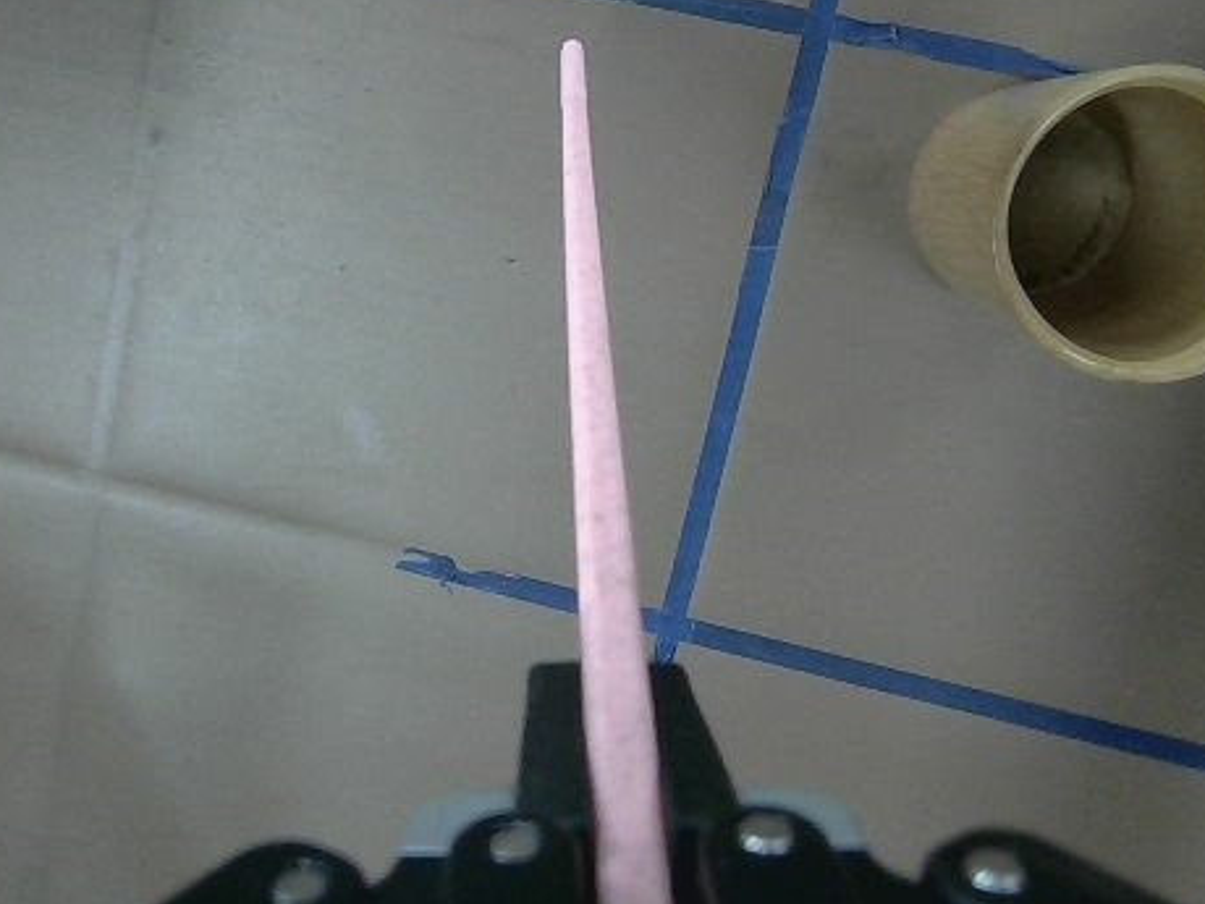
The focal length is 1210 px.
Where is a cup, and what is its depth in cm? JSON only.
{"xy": [1125, 210], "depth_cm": 42.5}
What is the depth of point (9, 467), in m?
0.512
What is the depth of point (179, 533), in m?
0.506
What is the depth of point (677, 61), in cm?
45.3
